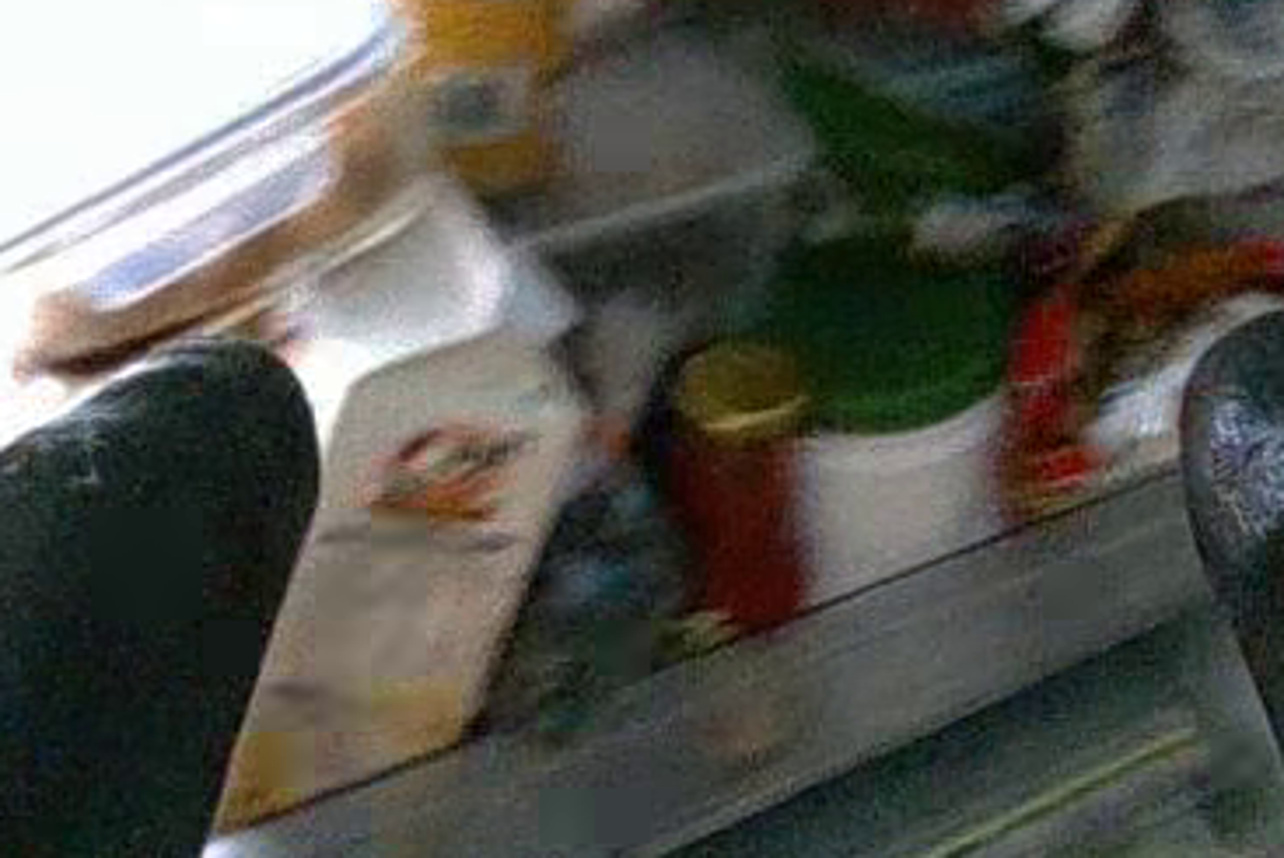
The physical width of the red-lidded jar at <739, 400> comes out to 4 cm.
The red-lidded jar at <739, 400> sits 44 cm from the camera.
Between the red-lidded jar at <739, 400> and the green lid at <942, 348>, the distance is 8 cm.
